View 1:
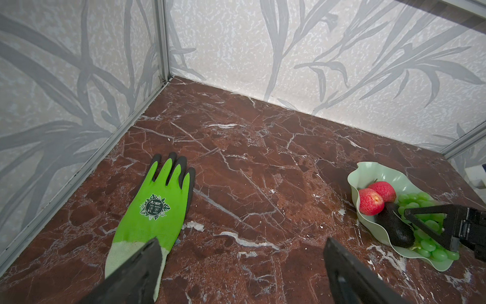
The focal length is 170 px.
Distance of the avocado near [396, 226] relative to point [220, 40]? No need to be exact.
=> about 66 centimetres
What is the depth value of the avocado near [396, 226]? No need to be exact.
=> about 35 centimetres
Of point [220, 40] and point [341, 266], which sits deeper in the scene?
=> point [220, 40]
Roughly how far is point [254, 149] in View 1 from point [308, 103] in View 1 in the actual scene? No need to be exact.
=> about 35 centimetres
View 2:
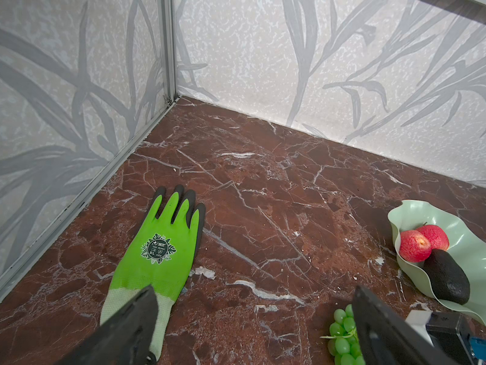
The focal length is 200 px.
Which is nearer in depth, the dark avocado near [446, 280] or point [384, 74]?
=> the dark avocado near [446, 280]
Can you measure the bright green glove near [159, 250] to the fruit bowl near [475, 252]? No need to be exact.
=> about 60 centimetres
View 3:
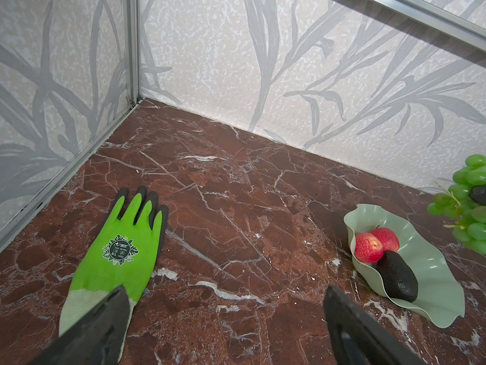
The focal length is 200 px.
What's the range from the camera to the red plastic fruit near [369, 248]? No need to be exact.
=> about 43 centimetres
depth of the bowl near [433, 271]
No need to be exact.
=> about 46 centimetres
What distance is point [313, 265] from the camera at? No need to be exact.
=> about 42 centimetres
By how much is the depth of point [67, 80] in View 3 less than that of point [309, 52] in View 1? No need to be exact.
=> 19 centimetres
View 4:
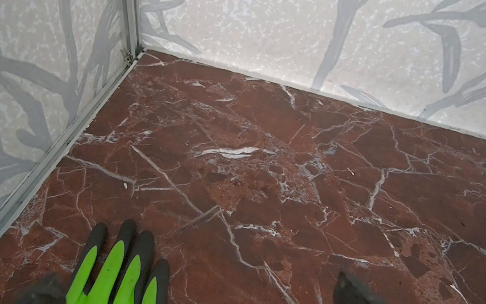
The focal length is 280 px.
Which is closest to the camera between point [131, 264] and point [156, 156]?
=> point [131, 264]
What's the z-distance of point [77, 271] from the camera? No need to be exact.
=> about 26 centimetres
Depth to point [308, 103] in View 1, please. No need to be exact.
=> about 67 centimetres
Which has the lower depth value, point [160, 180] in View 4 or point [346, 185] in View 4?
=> point [160, 180] in View 4
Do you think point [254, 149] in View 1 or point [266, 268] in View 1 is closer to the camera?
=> point [266, 268] in View 1
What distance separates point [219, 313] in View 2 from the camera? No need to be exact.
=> about 29 centimetres
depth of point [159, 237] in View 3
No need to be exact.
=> about 32 centimetres
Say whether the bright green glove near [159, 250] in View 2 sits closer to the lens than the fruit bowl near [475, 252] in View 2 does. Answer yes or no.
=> yes
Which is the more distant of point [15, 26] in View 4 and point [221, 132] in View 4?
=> point [221, 132] in View 4
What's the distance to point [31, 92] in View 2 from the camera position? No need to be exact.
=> about 30 centimetres
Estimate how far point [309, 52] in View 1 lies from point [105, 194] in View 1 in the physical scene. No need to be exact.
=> about 65 centimetres
